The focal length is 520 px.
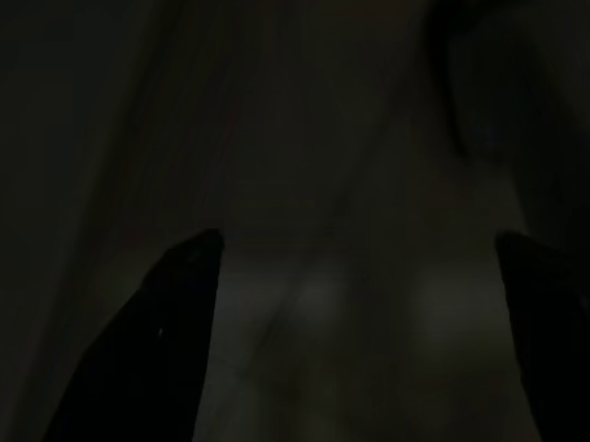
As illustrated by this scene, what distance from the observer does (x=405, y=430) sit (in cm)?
80.1

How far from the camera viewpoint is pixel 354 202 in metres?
0.620

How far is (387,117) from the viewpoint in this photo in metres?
0.571

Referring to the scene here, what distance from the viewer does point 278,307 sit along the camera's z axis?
68.0 centimetres

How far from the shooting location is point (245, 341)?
0.690 m

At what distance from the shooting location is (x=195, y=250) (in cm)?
9.9
